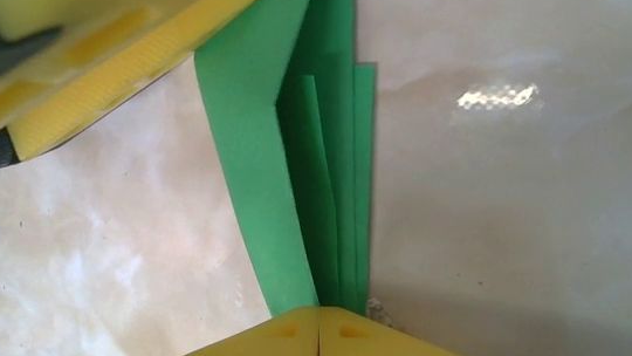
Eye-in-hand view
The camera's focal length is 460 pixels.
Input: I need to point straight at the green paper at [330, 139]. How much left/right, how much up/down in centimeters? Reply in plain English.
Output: Move the gripper 0.2 cm to the right and 3.5 cm up.
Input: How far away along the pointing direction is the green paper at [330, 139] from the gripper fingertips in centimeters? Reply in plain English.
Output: 1.5 cm from the fingertips.
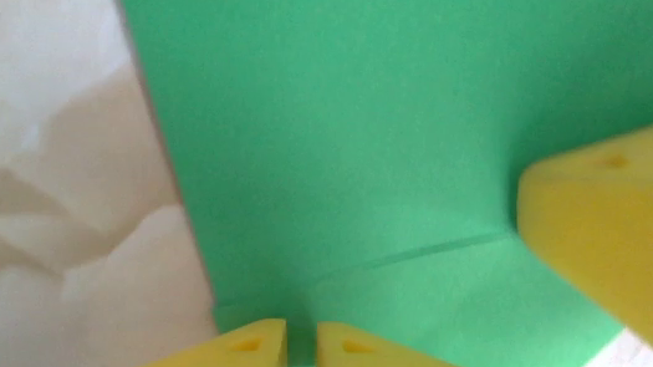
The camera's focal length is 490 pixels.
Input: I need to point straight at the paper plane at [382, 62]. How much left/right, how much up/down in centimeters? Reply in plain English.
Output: Move the gripper 1.5 cm to the right and 4.9 cm up.
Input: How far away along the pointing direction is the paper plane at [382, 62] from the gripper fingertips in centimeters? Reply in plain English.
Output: 2.2 cm from the fingertips.
